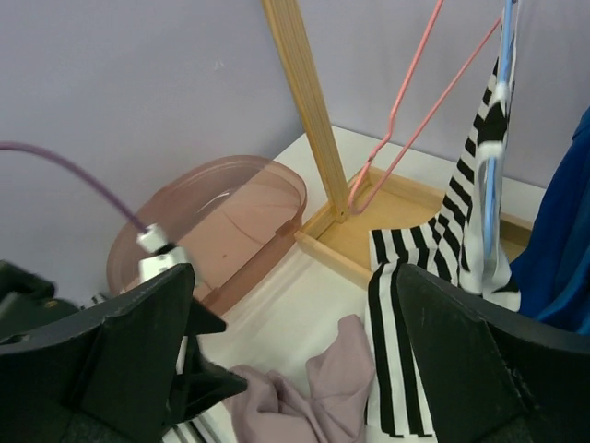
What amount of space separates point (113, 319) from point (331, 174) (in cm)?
61.5

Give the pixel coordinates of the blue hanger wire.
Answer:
(490,198)

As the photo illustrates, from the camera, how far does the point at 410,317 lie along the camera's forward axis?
134 mm

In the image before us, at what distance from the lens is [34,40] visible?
1.933ft

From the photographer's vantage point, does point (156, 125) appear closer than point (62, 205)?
No

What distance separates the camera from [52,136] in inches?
25.93

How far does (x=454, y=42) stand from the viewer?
2.027ft

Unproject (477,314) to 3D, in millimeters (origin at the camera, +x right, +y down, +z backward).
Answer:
(45, 23, -91)

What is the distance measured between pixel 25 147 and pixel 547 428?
0.798 meters

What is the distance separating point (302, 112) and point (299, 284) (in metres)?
0.324

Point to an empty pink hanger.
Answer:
(406, 121)

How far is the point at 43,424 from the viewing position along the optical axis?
6.5cm

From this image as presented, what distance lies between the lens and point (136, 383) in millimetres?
98

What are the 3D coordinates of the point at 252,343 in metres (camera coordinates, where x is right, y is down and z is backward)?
(-0.084, 0.213, -0.650)

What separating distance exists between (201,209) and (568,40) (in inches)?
30.73

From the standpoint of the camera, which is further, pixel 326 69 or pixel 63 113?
pixel 326 69

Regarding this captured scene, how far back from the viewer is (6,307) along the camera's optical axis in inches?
9.92

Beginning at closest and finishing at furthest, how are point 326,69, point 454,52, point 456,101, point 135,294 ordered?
point 135,294 < point 454,52 < point 456,101 < point 326,69

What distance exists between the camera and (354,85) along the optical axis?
0.863 metres
